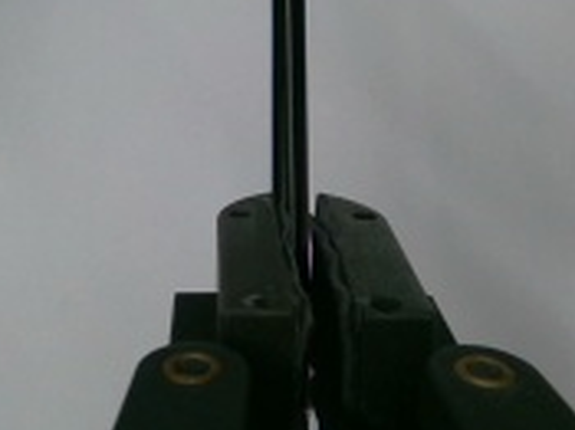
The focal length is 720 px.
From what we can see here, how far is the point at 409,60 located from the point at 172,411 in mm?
164

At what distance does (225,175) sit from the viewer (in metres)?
0.202

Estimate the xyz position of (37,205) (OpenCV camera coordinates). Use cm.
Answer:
(-7.4, -0.3, 20.5)

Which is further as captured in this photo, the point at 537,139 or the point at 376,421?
the point at 537,139

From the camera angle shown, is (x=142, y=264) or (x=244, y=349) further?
(x=142, y=264)

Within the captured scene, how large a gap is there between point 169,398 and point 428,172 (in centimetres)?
14.4

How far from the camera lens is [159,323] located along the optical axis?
0.628 feet

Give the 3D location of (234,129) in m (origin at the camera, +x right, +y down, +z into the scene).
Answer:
(-0.016, -0.025, 0.207)

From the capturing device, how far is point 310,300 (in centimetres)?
9.3

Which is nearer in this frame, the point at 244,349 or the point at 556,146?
the point at 244,349

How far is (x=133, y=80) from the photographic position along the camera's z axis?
0.215 meters

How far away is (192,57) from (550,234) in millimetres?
113

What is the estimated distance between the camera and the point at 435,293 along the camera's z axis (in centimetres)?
18.7

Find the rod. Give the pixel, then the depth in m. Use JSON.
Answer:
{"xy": [284, 4], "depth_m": 0.103}

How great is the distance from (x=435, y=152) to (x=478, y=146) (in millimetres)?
11

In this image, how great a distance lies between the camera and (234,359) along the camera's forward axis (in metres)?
0.071

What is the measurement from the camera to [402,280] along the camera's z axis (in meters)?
0.083

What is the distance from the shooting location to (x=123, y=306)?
7.61 inches
